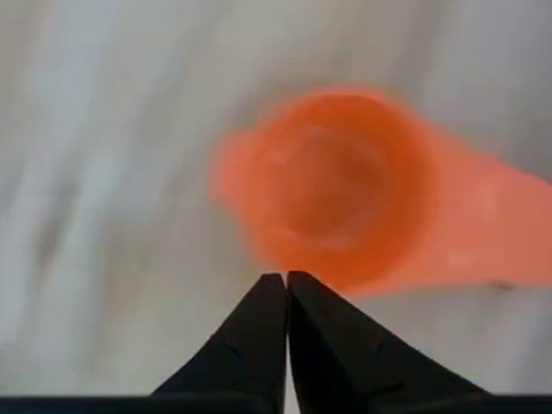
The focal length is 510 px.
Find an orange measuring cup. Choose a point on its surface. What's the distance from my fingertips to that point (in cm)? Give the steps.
Where the fingertips would meet: at (284, 296), depth ≈ 11.0 cm
Orange measuring cup: at (375, 207), depth ≈ 17.3 cm
Ahead = object depth − fingertip depth = 17.3 − 11.0 = 6.3 cm
Right of the fingertips ≈ 3.7 cm
Down from the fingertips ≈ -1.9 cm
Total distance = √(ahead² + right² + down²) = √(6.3² + 3.7² + (-1.9)²) = 7.5 cm
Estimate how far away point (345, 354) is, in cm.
6.9
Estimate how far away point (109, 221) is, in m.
0.175
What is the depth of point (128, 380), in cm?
17.7
